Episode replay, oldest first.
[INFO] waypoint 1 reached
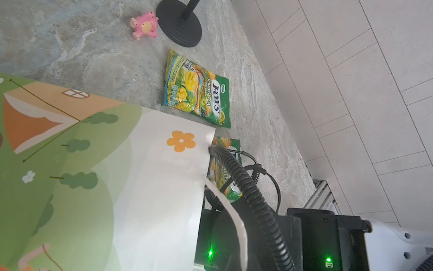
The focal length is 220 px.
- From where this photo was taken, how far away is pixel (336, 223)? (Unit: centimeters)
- I'd say 19.9 cm.
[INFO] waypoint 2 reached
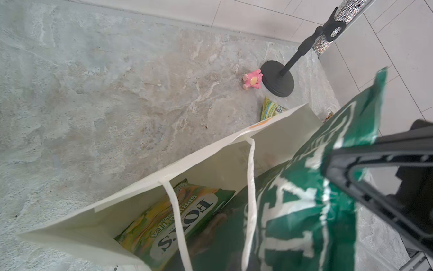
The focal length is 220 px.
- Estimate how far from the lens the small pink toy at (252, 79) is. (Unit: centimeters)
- It's 54.7 cm away.
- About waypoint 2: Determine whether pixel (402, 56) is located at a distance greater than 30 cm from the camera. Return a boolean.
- True
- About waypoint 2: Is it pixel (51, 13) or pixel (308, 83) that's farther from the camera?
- Pixel (308, 83) is more distant.
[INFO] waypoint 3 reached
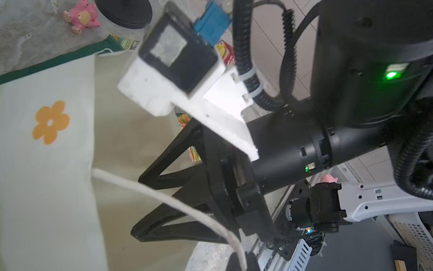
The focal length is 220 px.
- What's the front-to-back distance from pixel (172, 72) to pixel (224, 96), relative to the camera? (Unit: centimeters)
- About 2.4 cm.
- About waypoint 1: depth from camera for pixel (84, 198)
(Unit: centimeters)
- 17.0 cm, roughly.
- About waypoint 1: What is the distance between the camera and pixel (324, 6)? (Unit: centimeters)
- 57.9 cm from the camera.
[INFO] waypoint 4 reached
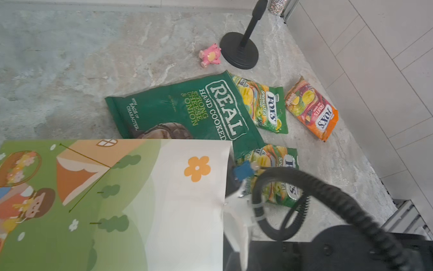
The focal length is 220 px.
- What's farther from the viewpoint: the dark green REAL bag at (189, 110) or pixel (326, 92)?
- Pixel (326, 92) is the more distant one.
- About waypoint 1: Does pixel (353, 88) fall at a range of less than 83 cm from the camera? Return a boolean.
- True
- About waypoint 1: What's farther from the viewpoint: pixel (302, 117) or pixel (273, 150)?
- That would be pixel (302, 117).
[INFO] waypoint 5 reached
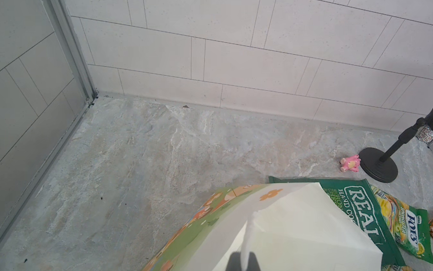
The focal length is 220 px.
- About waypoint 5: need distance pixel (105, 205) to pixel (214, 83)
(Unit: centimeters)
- They're about 41.2 cm apart.
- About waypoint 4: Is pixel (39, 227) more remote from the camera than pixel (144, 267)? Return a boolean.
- True
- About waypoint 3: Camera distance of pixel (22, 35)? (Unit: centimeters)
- That's 41.1 cm.
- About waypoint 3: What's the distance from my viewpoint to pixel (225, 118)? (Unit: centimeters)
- It's roughly 12.5 cm from the lens.
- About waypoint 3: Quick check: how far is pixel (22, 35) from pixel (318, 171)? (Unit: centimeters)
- Looks like 51.4 cm.
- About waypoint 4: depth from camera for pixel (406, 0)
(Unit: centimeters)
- That's 48.7 cm.
